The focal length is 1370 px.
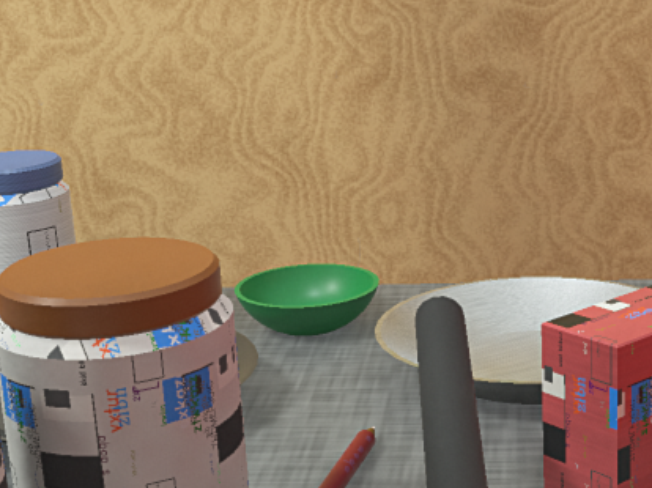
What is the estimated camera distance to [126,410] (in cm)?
47.2

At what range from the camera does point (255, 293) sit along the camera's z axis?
0.81 metres

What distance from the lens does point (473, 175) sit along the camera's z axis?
99.9 centimetres

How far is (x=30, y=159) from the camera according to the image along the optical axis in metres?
0.82

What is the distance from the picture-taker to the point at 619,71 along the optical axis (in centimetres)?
96.4

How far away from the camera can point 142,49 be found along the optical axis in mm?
1006

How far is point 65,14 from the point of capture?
1007mm

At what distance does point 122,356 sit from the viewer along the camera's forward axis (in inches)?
18.40

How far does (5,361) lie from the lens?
19.07 inches
